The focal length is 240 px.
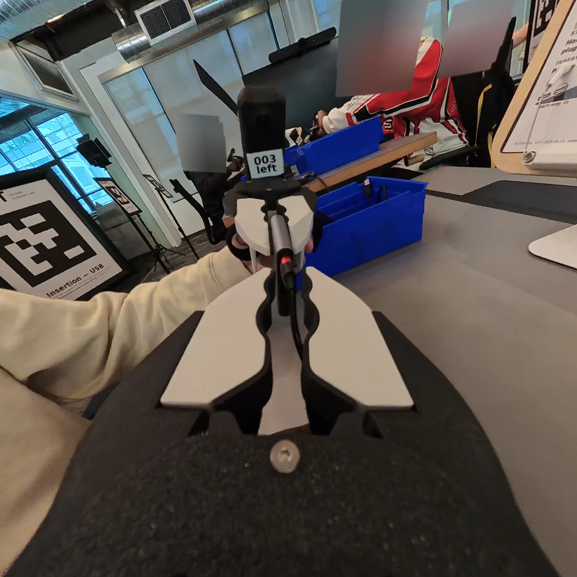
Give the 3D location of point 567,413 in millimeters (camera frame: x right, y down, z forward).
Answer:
(210, 94, 182)

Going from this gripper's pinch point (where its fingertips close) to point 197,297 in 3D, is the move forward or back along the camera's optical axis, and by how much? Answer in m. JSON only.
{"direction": "forward", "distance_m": 0.230}

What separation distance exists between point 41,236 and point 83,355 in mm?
406

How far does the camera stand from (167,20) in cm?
311.6

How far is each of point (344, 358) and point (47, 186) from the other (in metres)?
0.82

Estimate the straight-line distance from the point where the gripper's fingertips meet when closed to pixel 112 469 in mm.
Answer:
111

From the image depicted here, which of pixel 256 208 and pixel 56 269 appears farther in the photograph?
pixel 56 269

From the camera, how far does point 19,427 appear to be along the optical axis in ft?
0.95

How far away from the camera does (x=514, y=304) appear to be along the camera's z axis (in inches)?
10.83

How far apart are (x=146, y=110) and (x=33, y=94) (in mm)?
1582

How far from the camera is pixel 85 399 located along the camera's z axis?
40.0cm

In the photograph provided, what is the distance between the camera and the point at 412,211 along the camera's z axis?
1.379ft

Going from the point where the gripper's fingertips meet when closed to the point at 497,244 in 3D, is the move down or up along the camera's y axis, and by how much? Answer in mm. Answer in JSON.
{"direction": "up", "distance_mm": 59}

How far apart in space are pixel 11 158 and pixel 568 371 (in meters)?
6.03

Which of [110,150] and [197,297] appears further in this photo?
[110,150]

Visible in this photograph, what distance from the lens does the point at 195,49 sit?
12.836 ft

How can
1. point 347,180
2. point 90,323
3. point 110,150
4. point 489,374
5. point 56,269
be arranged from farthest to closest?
point 110,150, point 347,180, point 56,269, point 90,323, point 489,374

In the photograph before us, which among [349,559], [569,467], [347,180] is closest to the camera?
[349,559]

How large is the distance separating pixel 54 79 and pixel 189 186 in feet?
6.87

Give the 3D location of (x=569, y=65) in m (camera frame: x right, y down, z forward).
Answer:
(0.289, -0.229, 0.249)

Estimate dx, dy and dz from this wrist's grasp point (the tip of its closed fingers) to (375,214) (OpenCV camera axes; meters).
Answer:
(0.146, -0.115, 0.264)

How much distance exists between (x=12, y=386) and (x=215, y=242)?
222.3 cm

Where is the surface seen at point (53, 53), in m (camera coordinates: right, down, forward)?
(-3.254, -3.246, 3.350)

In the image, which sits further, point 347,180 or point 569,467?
point 347,180

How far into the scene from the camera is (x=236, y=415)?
6.9 centimetres

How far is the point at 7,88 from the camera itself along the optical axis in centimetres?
260.8

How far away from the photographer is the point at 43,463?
292mm
